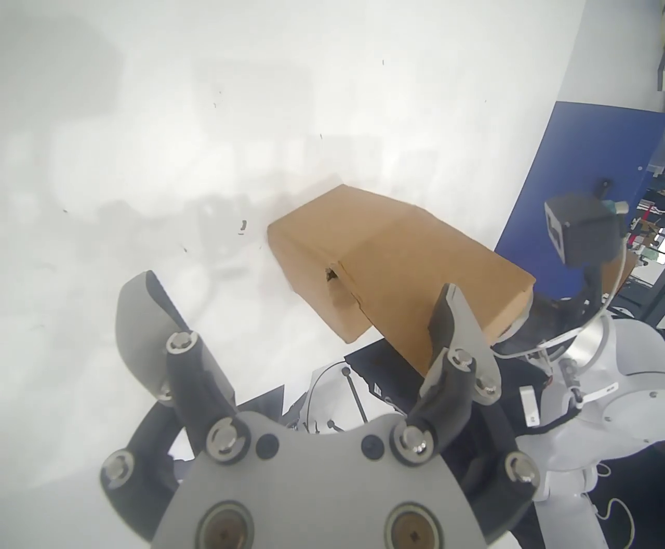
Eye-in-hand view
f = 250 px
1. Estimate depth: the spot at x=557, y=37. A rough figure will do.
I'd say 12 inches.
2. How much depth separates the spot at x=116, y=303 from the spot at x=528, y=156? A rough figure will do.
Depth difference is 10 inches.
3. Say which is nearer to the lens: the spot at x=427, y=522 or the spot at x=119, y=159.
I'd say the spot at x=427, y=522.
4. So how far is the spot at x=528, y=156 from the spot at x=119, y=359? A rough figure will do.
They're about 24 inches apart.
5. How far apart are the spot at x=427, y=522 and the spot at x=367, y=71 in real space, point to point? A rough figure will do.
Looks like 10 inches.
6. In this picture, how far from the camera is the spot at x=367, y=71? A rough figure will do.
The spot at x=367, y=71 sits about 7 inches away.
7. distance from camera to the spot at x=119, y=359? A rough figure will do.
About 7 inches from the camera.
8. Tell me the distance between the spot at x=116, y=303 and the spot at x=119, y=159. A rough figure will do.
Just about 4 inches.
